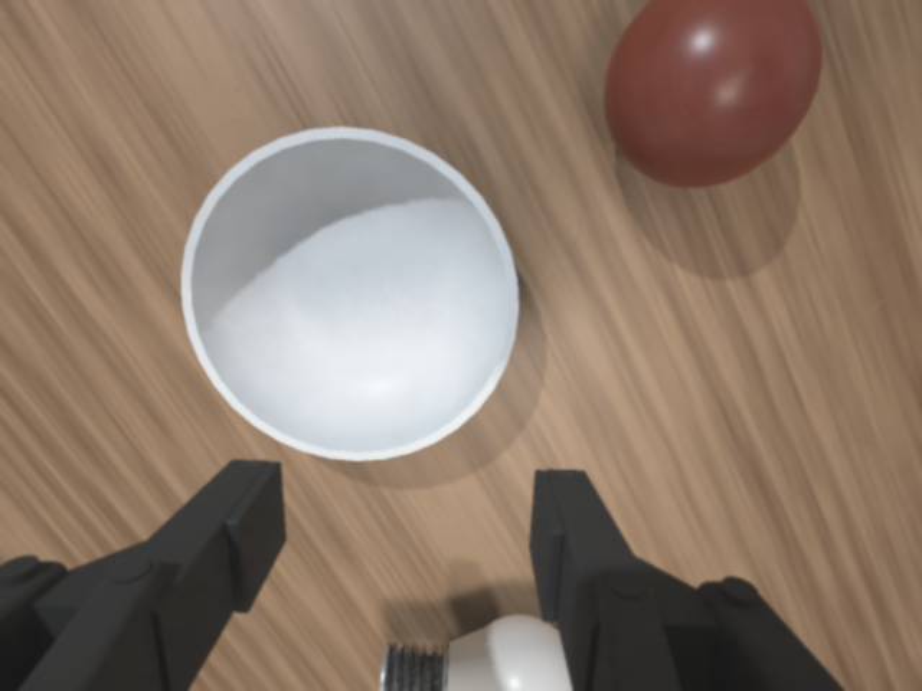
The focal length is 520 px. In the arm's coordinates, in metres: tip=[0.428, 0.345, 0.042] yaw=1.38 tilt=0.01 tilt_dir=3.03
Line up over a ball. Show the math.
Ball: at (710, 87)
Going straight down, the gripper lands at: (432, 376)
Error right in the image ~ 0.068 m
Error up in the image ~ 0.091 m
Image right, in the arm's axes = (cos(yaw), sin(yaw)) = (cos(1.38), sin(1.38)) = (0.190, 0.982)
Image up, in the arm's axes = (-sin(yaw), cos(yaw)) = (-0.982, 0.190)
Move = error right * image right + error up * image up = 0.068 * (0.190, 0.982) + 0.091 * (-0.982, 0.190) = (-0.076, 0.084) m
New position = tip + move = (0.428, 0.345) + (-0.076, 0.084) = (0.352, 0.429) m
Distance to move = sqrt((-0.076)**2 + 0.084**2) = 0.113 m
Lined up before the move (within 0.02 m)? 0.113 >= 0.02, so no
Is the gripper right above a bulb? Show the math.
Bulb: at (483, 661)
Going straight down, the gripper lands at: (432, 376)
Error right in the image ~ 0.021 m
Error up in the image ~ -0.106 m
Image right, in the arm's axes = (cos(yaw), sin(yaw)) = (cos(1.38), sin(1.38)) = (0.190, 0.982)
Image up, in the arm's axes = (-sin(yaw), cos(yaw)) = (-0.982, 0.190)
Move = error right * image right + error up * image up = 0.021 * (0.190, 0.982) + (-0.106) * (-0.982, 0.190) = (0.108, 0.000) m
New position = tip + move = (0.428, 0.345) + (0.108, 0.000) = (0.536, 0.345) m
Distance to move = sqrt(0.108**2 + 0.000**2) = 0.108 m
Lined up (within 0.02 m)? 0.108 >= 0.02, so no
